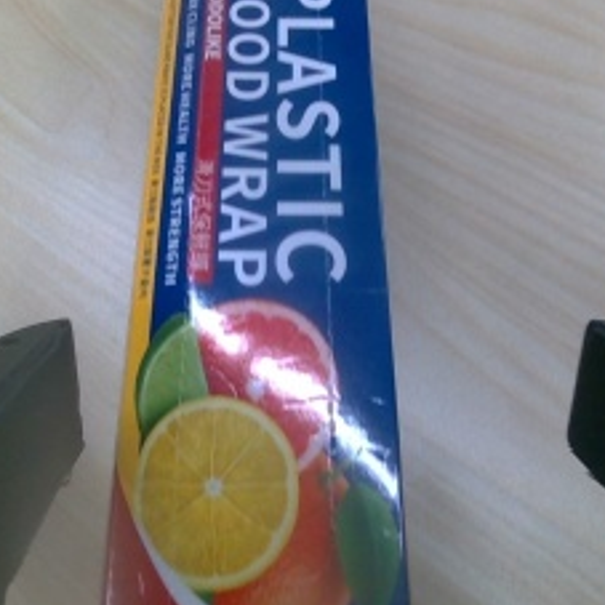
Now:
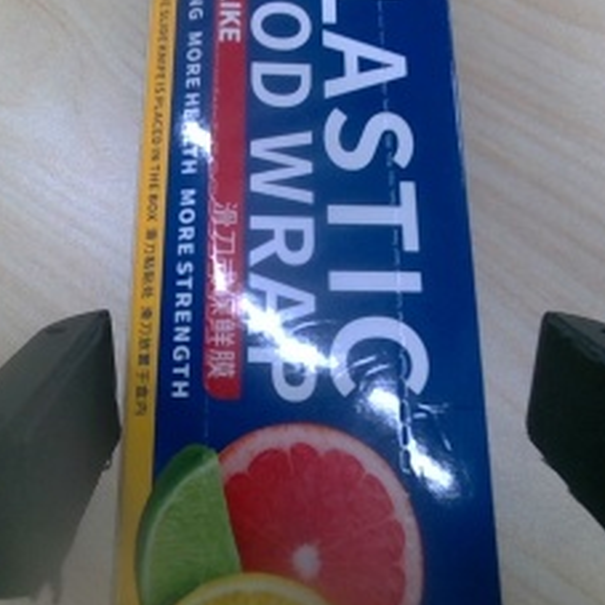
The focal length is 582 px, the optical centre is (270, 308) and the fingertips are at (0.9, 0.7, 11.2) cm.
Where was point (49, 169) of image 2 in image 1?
[85, 178]
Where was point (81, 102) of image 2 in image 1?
[110, 128]
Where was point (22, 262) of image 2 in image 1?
[61, 246]
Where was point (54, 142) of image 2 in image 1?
[89, 158]
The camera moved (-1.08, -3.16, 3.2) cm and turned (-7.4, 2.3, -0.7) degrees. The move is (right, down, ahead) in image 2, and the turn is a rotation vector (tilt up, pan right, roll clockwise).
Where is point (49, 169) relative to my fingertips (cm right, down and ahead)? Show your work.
Same point in image 1: (85, 178)
Lens distortion: small
With the camera's turn undone = (85, 178) rotated by (7.4, -2.3, 0.7) degrees = (53, 91)
Shift in y = 91 − 169 = -78 px
Pixels from centre = 91 − 308 = -217 px
Depth = (focal length × move down − pixels from centre × move ahead) / shift = (582 × (-3.16) − (-217) × 3.2) / (-78) = (-1839.12 − (-694.4)) / (-78) = -1144.72 / (-78) = 14.7 cm
Right of the camera = (x − centre x) × depth / focal length = (49 − 270) × 14.7 / 582 = -5.6 cm
Down from the camera = (y − centre y) × depth / focal length = (169 − 308) × 14.7 / 582 = -3.5 cm
Offset = (right, down, depth) − fingertips = (-5.6, -3.5, 14.7) − (0.9, 0.7, 11.2) = (-6.5, -4.2, 3.5) cm
Would the fingertips close on that exact spot? no
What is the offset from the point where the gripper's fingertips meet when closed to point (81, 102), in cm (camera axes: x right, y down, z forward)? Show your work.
Same point in image 1: (110, 128)
Lens distortion: small
With the camera's turn undone = (110, 128) rotated by (7.4, -2.3, 0.7) degrees = (78, 37)
Shift in y = 37 − 102 = -65 px
Pixels from centre = 37 − 308 = -271 px
Depth = (focal length × move down − pixels from centre × move ahead) / shift = (582 × (-3.16) − (-271) × 3.2) / (-65) = (-1839.12 − (-867.2)) / (-65) = -971.92 / (-65) = 15.0 cm
Right of the camera = (x − centre x) × depth / focal length = (81 − 270) × 15.0 / 582 = -4.9 cm
Down from the camera = (y − centre y) × depth / focal length = (102 − 308) × 15.0 / 582 = -5.3 cm
Offset = (right, down, depth) − fingertips = (-4.9, -5.3, 15.0) − (0.9, 0.7, 11.2) = (-5.8, -6.0, 3.8) cm
Would the fingertips close on that exact spot? no
